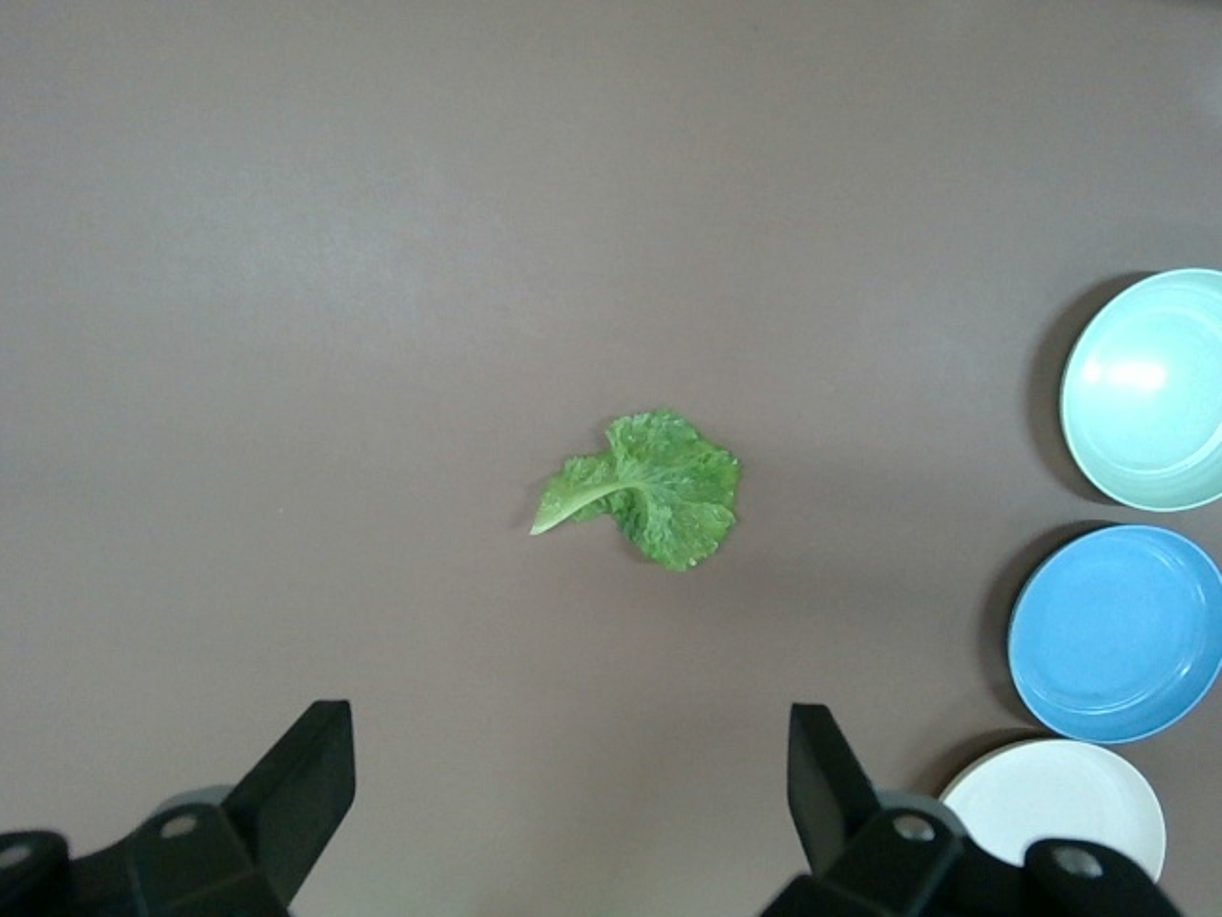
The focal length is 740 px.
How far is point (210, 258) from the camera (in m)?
0.564
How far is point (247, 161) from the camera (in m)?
0.555
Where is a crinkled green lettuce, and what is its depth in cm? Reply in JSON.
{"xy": [650, 491], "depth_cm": 59.8}
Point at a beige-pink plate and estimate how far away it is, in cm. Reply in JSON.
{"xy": [1056, 807], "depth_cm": 67.6}
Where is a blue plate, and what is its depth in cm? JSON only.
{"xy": [1117, 635], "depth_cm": 65.1}
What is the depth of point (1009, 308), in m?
0.607
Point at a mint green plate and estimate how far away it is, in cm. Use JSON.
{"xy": [1146, 388], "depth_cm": 61.5}
